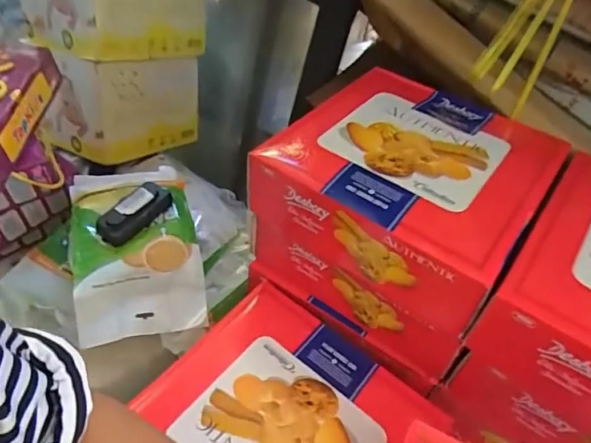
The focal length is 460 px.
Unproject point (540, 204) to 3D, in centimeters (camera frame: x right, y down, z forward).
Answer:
(24.8, -1.7, 45.9)

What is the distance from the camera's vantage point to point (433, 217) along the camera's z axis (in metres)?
0.427

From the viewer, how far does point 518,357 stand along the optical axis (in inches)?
15.96

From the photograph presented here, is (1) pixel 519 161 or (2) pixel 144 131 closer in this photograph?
(1) pixel 519 161

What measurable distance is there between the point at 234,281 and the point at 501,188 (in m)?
0.369

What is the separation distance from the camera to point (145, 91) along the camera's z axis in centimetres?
84.8

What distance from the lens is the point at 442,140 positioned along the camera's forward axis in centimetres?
51.4

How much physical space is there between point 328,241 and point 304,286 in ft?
0.317

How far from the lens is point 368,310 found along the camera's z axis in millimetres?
522

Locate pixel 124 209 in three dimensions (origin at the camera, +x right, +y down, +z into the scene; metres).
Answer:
(-0.232, -0.016, 0.621)

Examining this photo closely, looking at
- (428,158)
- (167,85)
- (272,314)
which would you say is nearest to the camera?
(428,158)

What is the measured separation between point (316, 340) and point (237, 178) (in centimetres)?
72.5

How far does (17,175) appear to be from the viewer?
2.004 ft

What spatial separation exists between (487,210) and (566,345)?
13.7 cm

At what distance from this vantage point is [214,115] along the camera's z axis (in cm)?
112.7

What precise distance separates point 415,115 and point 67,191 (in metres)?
0.511

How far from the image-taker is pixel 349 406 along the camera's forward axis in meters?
0.481

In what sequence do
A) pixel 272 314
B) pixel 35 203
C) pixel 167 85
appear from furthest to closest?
pixel 167 85, pixel 35 203, pixel 272 314

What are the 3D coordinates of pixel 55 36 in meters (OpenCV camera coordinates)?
(-0.412, -0.318, 0.787)

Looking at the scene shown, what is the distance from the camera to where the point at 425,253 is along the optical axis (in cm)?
40.9

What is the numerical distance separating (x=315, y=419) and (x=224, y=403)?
9.4 cm

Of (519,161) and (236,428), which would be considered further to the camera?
(519,161)

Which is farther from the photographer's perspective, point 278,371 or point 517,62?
point 517,62
